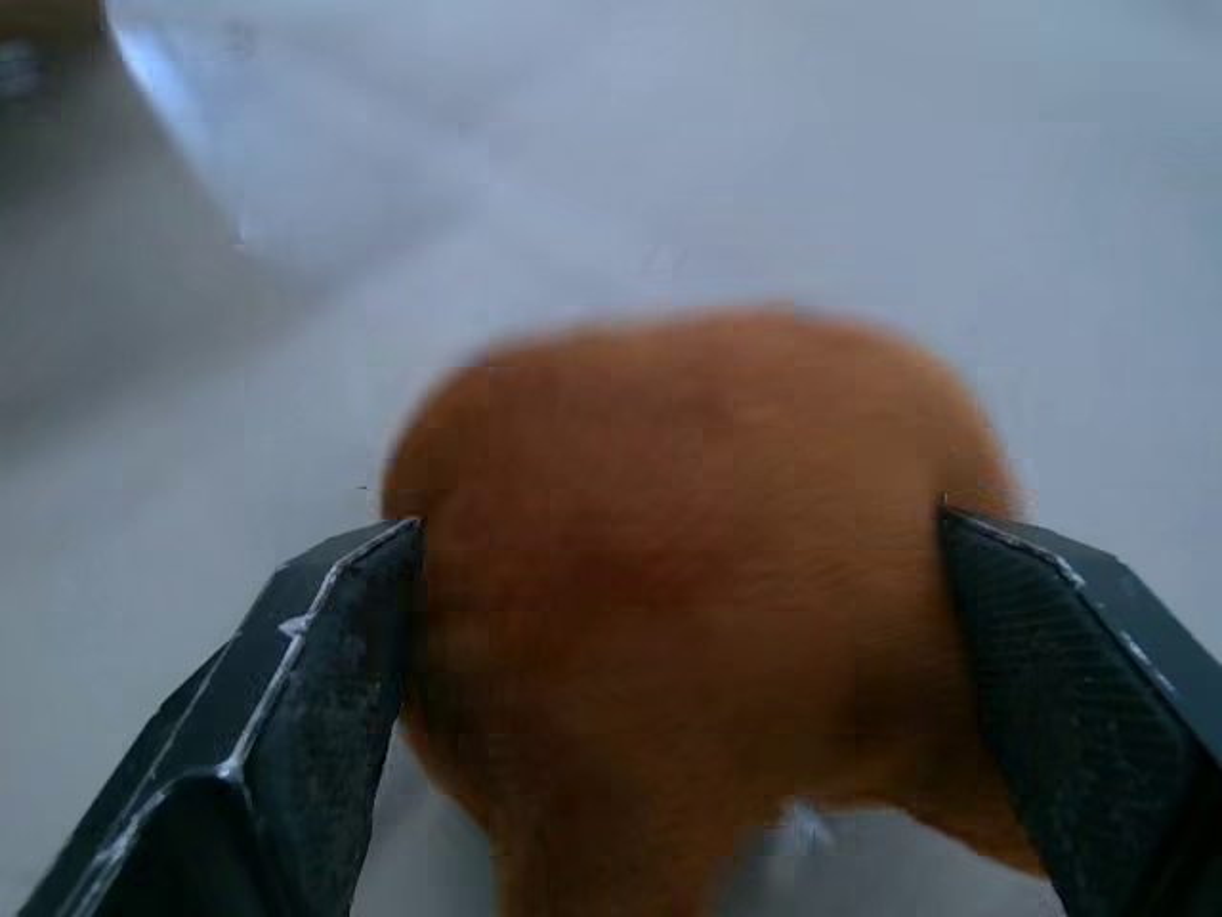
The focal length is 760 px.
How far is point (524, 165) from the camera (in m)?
0.186
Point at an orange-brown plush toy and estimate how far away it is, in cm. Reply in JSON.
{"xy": [694, 629], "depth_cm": 8.0}
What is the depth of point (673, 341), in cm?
9.9
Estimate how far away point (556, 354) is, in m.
0.099
